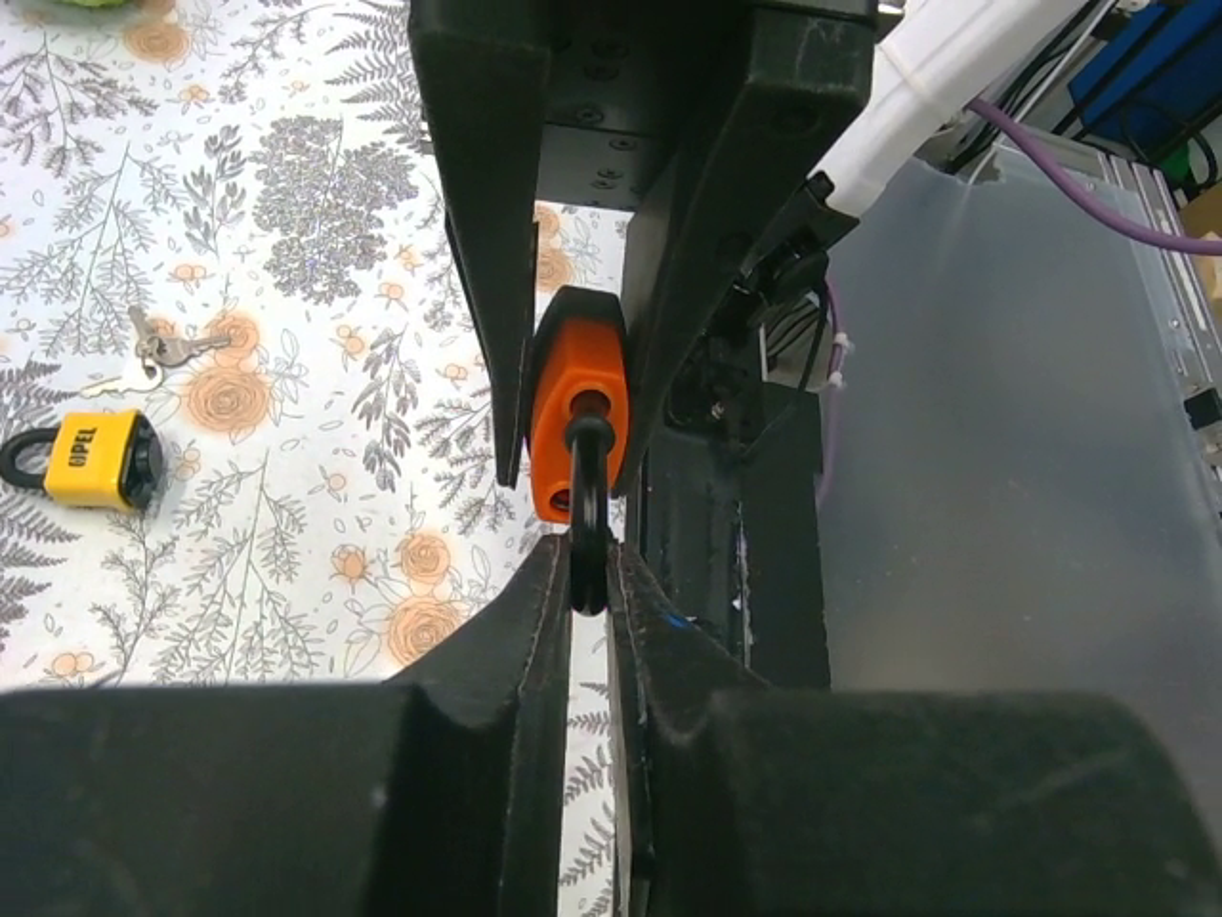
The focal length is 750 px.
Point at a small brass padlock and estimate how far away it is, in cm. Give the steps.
Position in the image: (107, 463)
Endpoints: (82, 413), (82, 505)
Span in pixels = 505 - 413 = 92 px
True span ≈ 4.6 cm
Depth = focal length * true span / span in pixels = 750 * 4.6 / 92 = 37.5 cm
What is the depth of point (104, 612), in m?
0.355
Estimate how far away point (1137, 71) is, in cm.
194.3
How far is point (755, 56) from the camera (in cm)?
11.5
